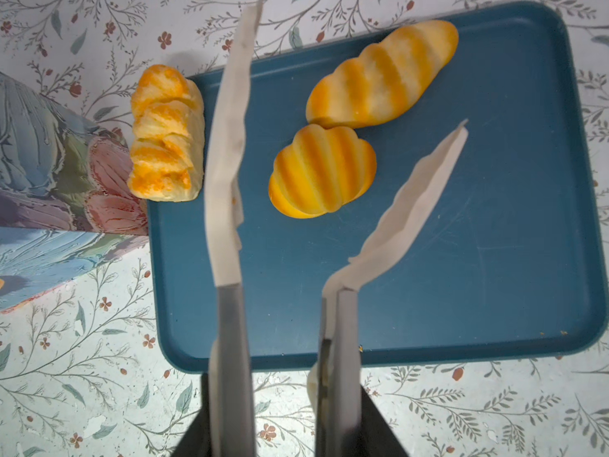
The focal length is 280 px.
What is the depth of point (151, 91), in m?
0.243
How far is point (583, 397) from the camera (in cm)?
22.2
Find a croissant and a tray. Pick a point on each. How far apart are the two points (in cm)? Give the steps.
Croissant: pixel (377, 85), depth ≈ 21.8 cm
Tray: pixel (495, 289), depth ≈ 23.0 cm
Gap in the image plane ≈ 18.4 cm
Depth gap = 23.0 − 21.8 = 1.2 cm
Total distance = √(gap in the image plane² + depth gap²) = √(18.4² + 1.2²) = 18.4 cm
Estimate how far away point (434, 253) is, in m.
0.237
